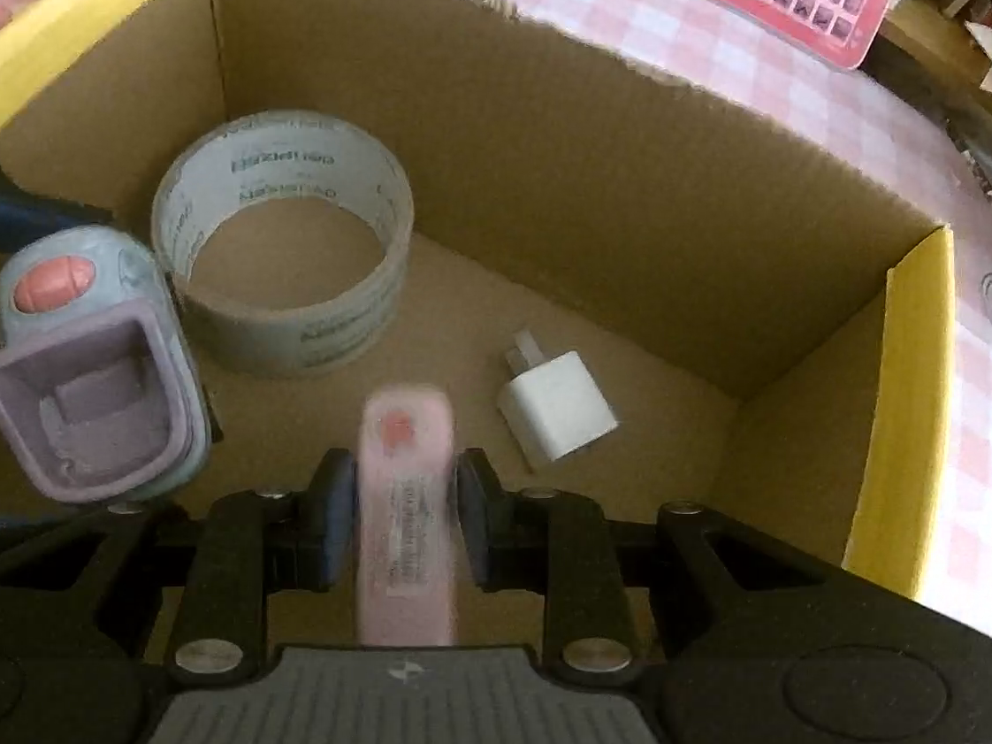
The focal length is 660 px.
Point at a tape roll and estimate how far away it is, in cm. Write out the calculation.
Pixel: (278, 155)
Edge pixels: (282, 111), (282, 375)
Span in the image = 375 - 111 = 264 px
Real span ≈ 9.0 cm
Distance = focal length * real span / span in the image = 660 * 9.0 / 264 = 22.5 cm
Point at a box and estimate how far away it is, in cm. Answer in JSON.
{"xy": [755, 302], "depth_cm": 18.1}
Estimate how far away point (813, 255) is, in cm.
15.6
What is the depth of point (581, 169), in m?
0.183
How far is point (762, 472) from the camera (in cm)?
17.2
